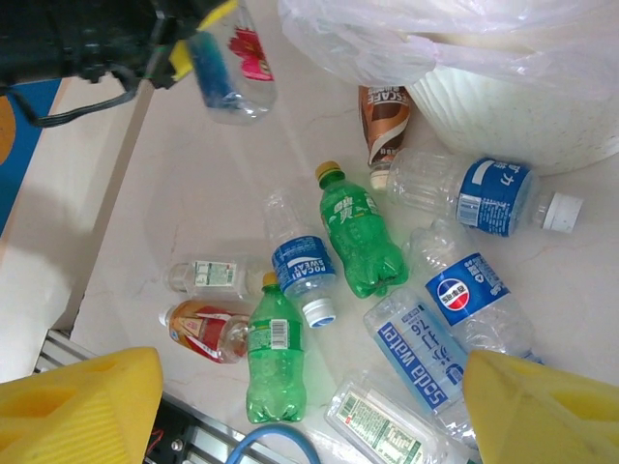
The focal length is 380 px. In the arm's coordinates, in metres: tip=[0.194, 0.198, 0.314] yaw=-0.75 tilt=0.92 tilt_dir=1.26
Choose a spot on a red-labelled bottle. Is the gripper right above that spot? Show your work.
Red-labelled bottle: pixel (208, 329)
Where the gripper would land: (474, 366)
Gap right in the picture ≈ -0.273 m
Gap up in the picture ≈ 0.038 m
Picture right, in the arm's axes = (cos(yaw), sin(yaw)) = (cos(-0.75), sin(-0.75)) = (0.732, -0.682)
Picture up, in the arm's axes = (-sin(yaw), cos(yaw)) = (0.682, 0.732)
Move = gap right × picture right + gap up × picture up = -0.273 × (0.732, -0.682) + 0.038 × (0.682, 0.732) = (-0.174, 0.214) m
Goal = tip + move = (0.194, 0.198) + (-0.174, 0.214) = (0.020, 0.412) m
Distance to move = √((-0.174)² + 0.214²) = 0.276 m
Lined up (within 0.02 m)? 0.276 ≥ 0.02, so no
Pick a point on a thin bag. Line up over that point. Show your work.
Thin bag: pixel (416, 39)
Where the gripper would land: (474, 366)
Gap right in the picture ≈ 0.023 m (measured parallel to the ground, though from here the point appears left of the landing spot)
Gap up in the picture ≈ 0.147 m
Picture right, in the arm's axes = (cos(yaw), sin(yaw)) = (cos(-0.75), sin(-0.75)) = (0.732, -0.682)
Picture up, in the arm's axes = (-sin(yaw), cos(yaw)) = (0.682, 0.732)
Move = gap right × picture right + gap up × picture up = 0.023 × (0.732, -0.682) + 0.147 × (0.682, 0.732) = (0.117, 0.092) m
Goal = tip + move = (0.194, 0.198) + (0.117, 0.092) = (0.311, 0.290) m
Distance to move = √(0.117² + 0.092²) = 0.149 m
Lined up to begin with (within 0.02 m)? 0.149 ≥ 0.02, so no
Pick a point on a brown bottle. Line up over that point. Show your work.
Brown bottle: pixel (387, 126)
Where the gripper would land: (474, 366)
Gap right in the picture ≈ -0.052 m
Gap up in the picture ≈ 0.243 m
Picture right, in the arm's axes = (cos(yaw), sin(yaw)) = (cos(-0.75), sin(-0.75)) = (0.732, -0.682)
Picture up, in the arm's axes = (-sin(yaw), cos(yaw)) = (0.682, 0.732)
Move = gap right × picture right + gap up × picture up = -0.052 × (0.732, -0.682) + 0.243 × (0.682, 0.732) = (0.128, 0.213) m
Goal = tip + move = (0.194, 0.198) + (0.128, 0.213) = (0.322, 0.411) m
Distance to move = √(0.128² + 0.213²) = 0.249 m
Lined up to begin with (within 0.02 m)? 0.249 ≥ 0.02, so no
